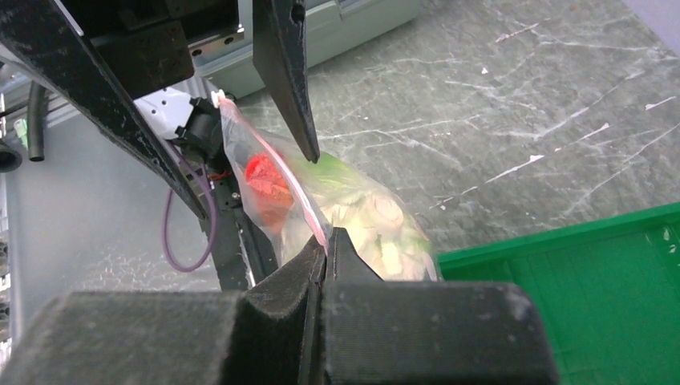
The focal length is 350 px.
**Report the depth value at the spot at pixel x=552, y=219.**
Around 50.8 centimetres.

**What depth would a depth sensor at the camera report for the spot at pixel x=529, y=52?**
Around 60.0 centimetres.

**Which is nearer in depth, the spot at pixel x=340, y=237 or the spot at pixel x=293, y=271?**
The spot at pixel x=293, y=271.

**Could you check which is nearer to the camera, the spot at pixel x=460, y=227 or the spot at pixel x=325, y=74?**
The spot at pixel x=460, y=227.

